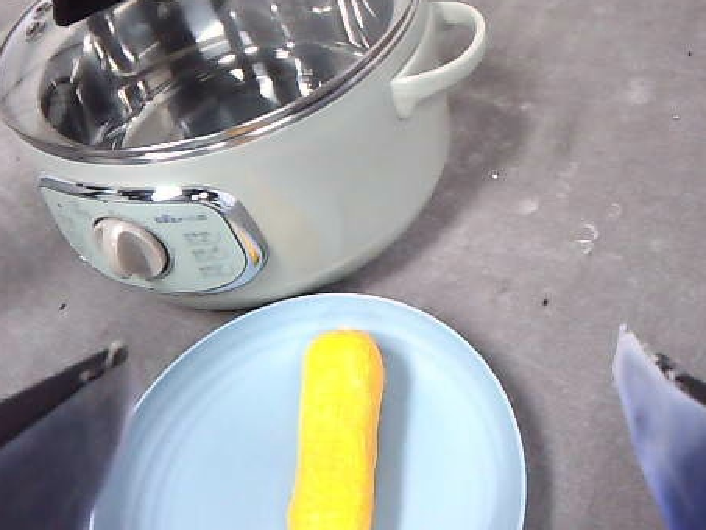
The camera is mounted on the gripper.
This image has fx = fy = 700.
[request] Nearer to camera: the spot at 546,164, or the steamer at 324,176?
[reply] steamer at 324,176
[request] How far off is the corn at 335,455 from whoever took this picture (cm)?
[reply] 32.7
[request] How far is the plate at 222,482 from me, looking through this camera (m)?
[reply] 0.357
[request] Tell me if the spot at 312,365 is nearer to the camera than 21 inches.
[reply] Yes
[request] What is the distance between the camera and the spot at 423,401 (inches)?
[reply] 14.1
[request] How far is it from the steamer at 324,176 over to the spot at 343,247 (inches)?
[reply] 2.0
